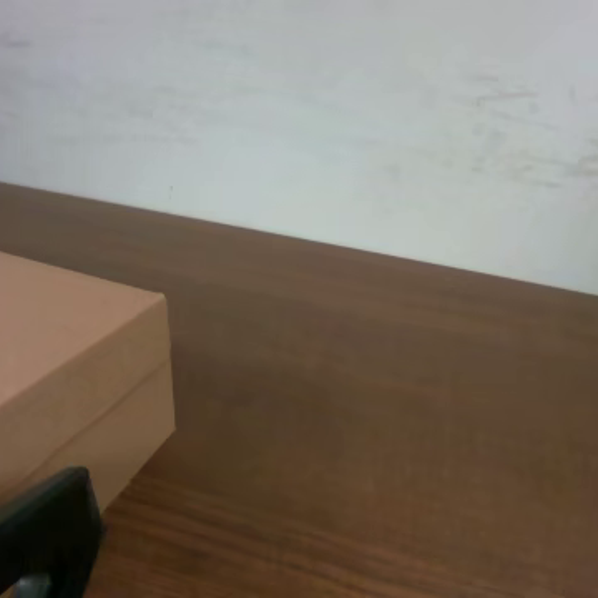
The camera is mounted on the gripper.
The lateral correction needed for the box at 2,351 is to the left.
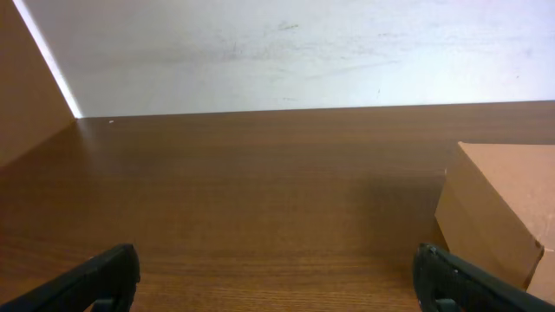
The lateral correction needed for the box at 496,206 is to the right.
